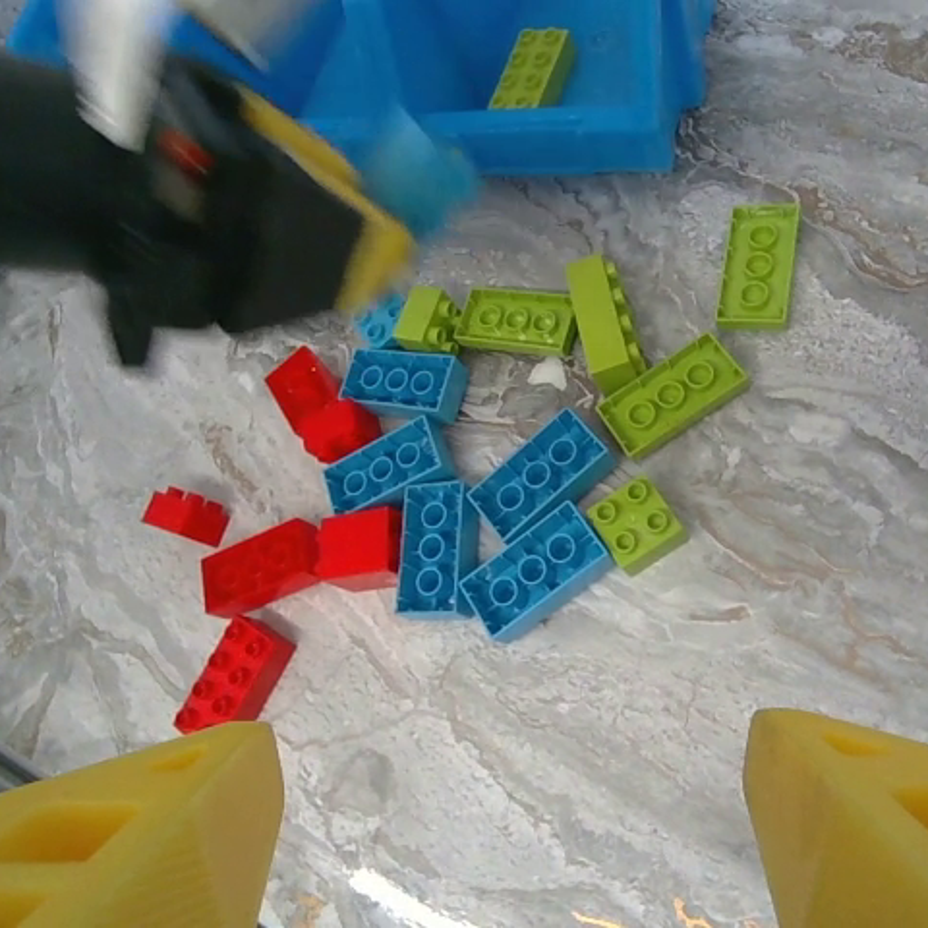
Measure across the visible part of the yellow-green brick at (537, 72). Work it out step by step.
True size ~ 3.6 cm
Endpoints: (509, 60), (566, 85)
Apparent size = sqrt((566 - 509)**2 + (85 - 60)**2) = 62 px
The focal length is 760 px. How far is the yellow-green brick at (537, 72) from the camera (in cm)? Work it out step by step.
Depth = focal length * true size / apparent size = 760 * 3.6 / 62 = 44.1 cm
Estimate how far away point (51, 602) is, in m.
0.470
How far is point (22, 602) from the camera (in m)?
0.480
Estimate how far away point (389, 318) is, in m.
0.414
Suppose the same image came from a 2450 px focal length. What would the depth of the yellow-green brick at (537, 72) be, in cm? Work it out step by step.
Depth = focal length * true size / apparent size = 2450 * 3.6 / 62 = 142.3 cm
